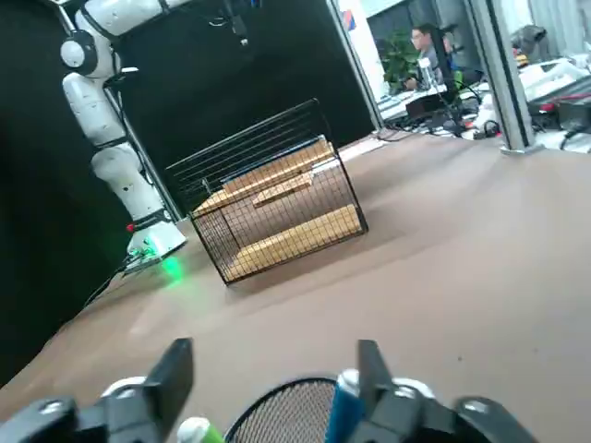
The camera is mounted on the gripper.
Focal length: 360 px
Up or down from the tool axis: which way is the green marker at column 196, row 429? It's down.
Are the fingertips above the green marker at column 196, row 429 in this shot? Yes.
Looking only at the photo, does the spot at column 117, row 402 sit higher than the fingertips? No.
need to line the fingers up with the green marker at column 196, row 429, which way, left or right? Left.
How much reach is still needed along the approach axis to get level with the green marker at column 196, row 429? Looks like 2.1 centimetres.
